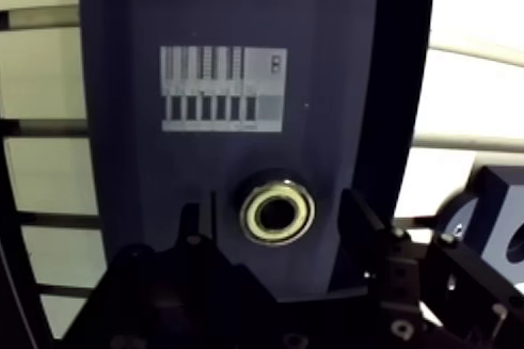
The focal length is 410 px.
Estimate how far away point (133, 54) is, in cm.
15.5
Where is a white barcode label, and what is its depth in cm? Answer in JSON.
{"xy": [221, 79], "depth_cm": 16.0}
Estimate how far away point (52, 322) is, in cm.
22.9
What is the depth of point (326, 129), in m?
0.171
